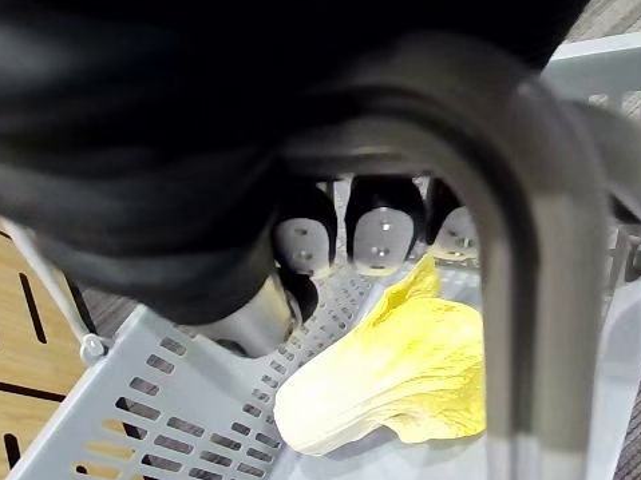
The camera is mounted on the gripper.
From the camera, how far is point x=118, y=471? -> Its depth is about 0.234 metres.
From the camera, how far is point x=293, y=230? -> Its depth is about 0.086 metres.
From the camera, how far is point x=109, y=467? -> Its depth is about 0.224 metres.
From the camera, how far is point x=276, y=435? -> Its depth is about 0.311 metres.
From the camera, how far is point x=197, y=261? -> Its depth is about 0.067 metres.
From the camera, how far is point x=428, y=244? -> Its depth is about 0.098 metres.
